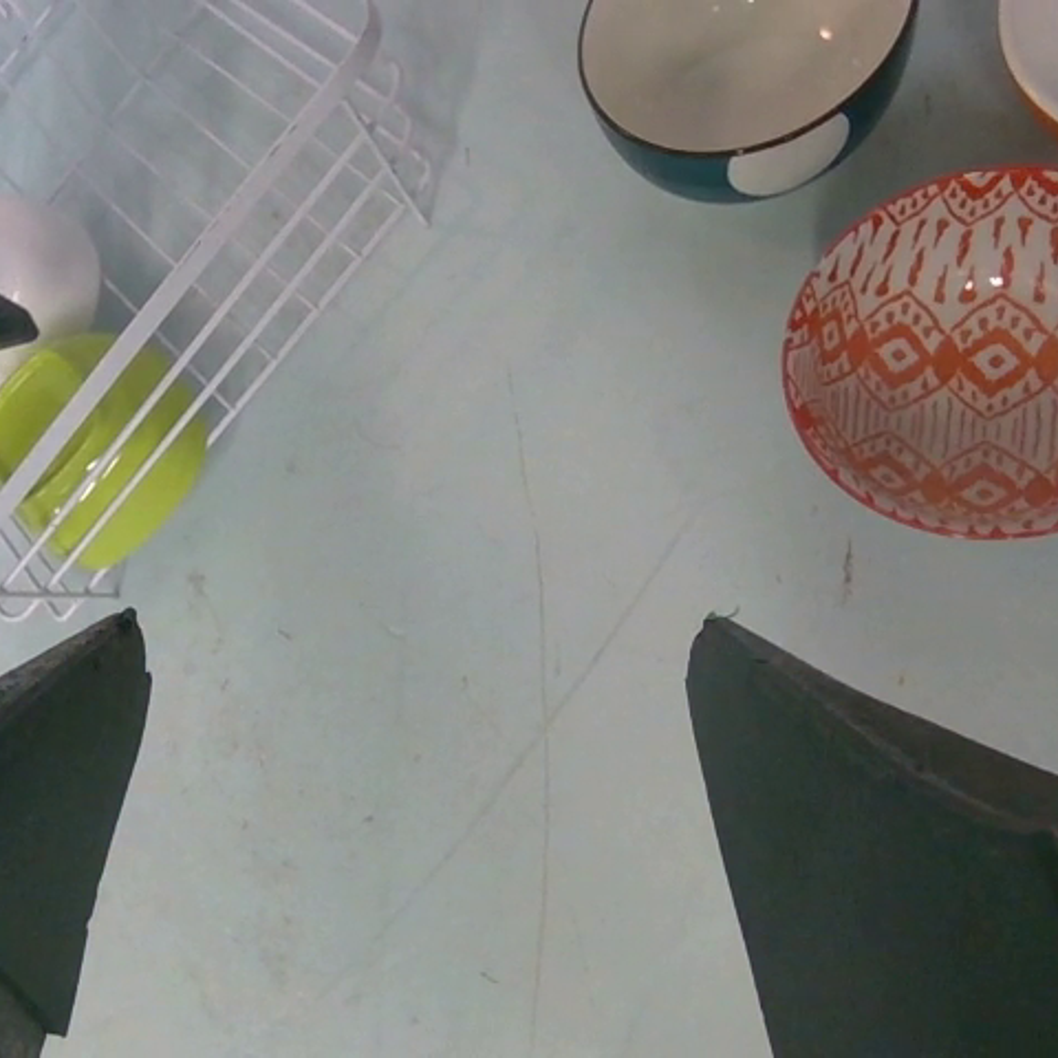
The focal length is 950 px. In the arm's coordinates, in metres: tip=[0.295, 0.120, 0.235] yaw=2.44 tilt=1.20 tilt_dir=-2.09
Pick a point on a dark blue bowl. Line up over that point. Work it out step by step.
Dark blue bowl: at (699, 120)
Spot straight below the gripper: (683, 722)
Error right in the image ≈ 0.027 m
Error up in the image ≈ 0.233 m
Image right, in the arm's axes = (cos(yaw), sin(yaw)) = (cos(2.44), sin(2.44)) = (-0.764, 0.645)
Image up, in the arm's axes = (-sin(yaw), cos(yaw)) = (-0.645, -0.764)
Move = error right × image right + error up × image up = 0.027 × (-0.764, 0.645) + 0.233 × (-0.645, -0.764) = (-0.171, -0.161) m
Goal = tip + move = (0.295, 0.120) + (-0.171, -0.161) = (0.124, -0.041) m
Distance to move = √((-0.171)² + (-0.161)²) = 0.235 m
Lined up already (within 0.02 m)? 0.235 ≥ 0.02, so no
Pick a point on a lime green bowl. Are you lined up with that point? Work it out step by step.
Lime green bowl: at (36, 391)
Spot straight below the gripper: (683, 722)
Error right in the image ≈ -0.255 m
Error up in the image ≈ 0.145 m
Image right, in the arm's axes = (cos(yaw), sin(yaw)) = (cos(2.44), sin(2.44)) = (-0.764, 0.645)
Image up, in the arm's axes = (-sin(yaw), cos(yaw)) = (-0.645, -0.764)
Move = error right × image right + error up × image up = -0.255 × (-0.764, 0.645) + 0.145 × (-0.645, -0.764) = (0.101, -0.275) m
Goal = tip + move = (0.295, 0.120) + (0.101, -0.275) = (0.396, -0.155) m
Distance to move = √(0.101² + (-0.275)²) = 0.293 m
Lined up (within 0.02 m)? 0.293 ≥ 0.02, so no
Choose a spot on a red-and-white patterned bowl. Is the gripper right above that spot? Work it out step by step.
Red-and-white patterned bowl: at (1010, 358)
Spot straight below the gripper: (683, 722)
Error right in the image ≈ 0.118 m
Error up in the image ≈ 0.113 m
Image right, in the arm's axes = (cos(yaw), sin(yaw)) = (cos(2.44), sin(2.44)) = (-0.764, 0.645)
Image up, in the arm's axes = (-sin(yaw), cos(yaw)) = (-0.645, -0.764)
Move = error right × image right + error up × image up = 0.118 × (-0.764, 0.645) + 0.113 × (-0.645, -0.764) = (-0.163, -0.010) m
Goal = tip + move = (0.295, 0.120) + (-0.163, -0.010) = (0.132, 0.110) m
Distance to move = √((-0.163)² + (-0.010)²) = 0.163 m
Lined up (within 0.02 m)? 0.163 ≥ 0.02, so no
